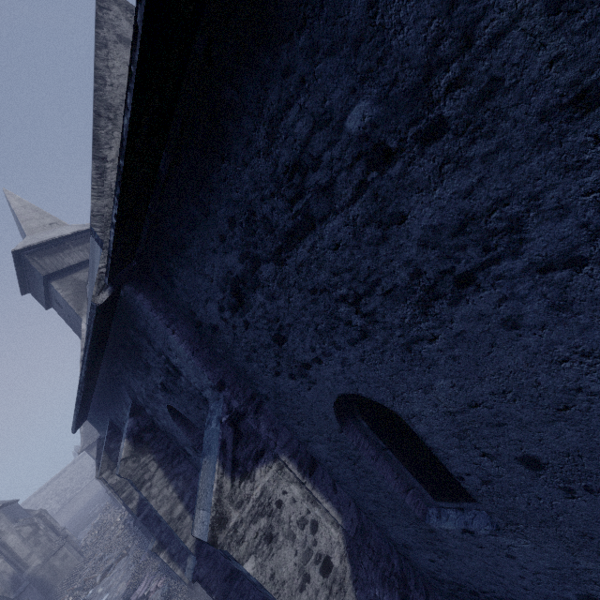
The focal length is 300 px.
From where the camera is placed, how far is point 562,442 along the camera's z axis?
90.6 inches

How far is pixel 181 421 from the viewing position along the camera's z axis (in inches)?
253

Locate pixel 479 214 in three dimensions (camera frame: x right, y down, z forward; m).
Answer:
(1.09, -0.52, 1.82)

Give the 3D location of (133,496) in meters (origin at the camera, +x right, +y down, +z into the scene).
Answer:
(-5.49, 6.48, 9.89)

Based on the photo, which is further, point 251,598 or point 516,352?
point 251,598

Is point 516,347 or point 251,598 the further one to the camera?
point 251,598

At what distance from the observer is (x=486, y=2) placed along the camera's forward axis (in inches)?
54.4

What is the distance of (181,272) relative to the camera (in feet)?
12.8

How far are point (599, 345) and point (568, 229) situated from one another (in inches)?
31.0

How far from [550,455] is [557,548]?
52.5 inches

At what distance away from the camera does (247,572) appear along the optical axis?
3.67 m

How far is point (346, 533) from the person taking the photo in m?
4.43

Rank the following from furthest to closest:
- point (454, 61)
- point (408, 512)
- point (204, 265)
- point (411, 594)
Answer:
1. point (411, 594)
2. point (408, 512)
3. point (204, 265)
4. point (454, 61)

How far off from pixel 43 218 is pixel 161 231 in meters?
18.4

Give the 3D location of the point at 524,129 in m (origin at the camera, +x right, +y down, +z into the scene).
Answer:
(1.14, -0.87, 1.53)

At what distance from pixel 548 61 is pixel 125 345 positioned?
6303mm

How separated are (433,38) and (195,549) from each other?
9245mm

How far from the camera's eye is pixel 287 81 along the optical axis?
79.3 inches

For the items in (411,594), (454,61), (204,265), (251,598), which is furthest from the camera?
(251,598)

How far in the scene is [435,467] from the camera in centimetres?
353

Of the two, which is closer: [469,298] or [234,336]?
[469,298]

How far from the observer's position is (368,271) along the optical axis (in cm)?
243

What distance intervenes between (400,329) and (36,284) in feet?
64.5
